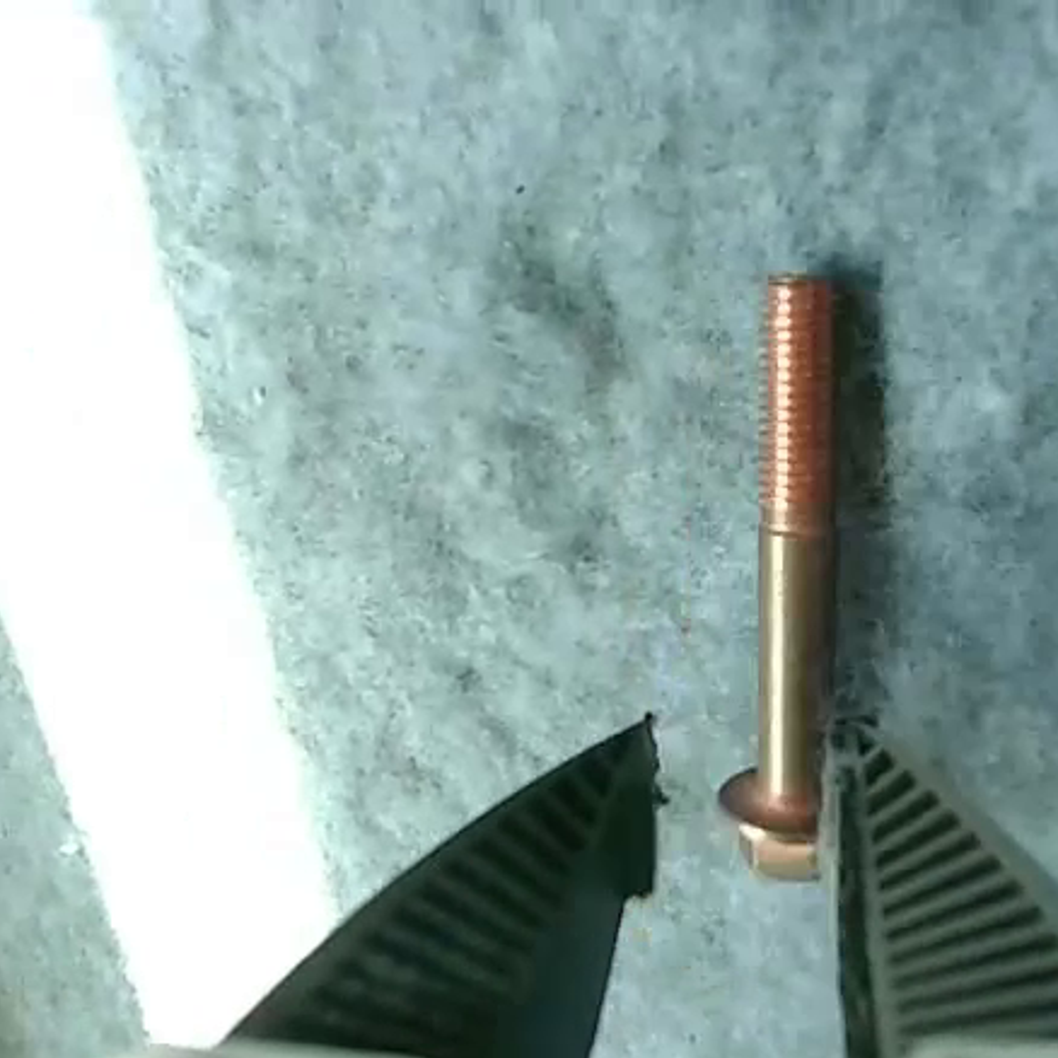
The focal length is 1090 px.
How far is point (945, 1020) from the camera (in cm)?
8.6
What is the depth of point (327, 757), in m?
0.199
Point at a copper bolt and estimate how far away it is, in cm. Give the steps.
Pixel: (791, 556)
Edges: (764, 870), (816, 278)
Apparent size = √((816 - 764)² + (870 - 278)²) = 594 px
True size ≈ 7.4 cm
Depth = focal length · true size / apparent size = 1090 · 7.4 / 594 = 13.6 cm
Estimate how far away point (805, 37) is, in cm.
12.0
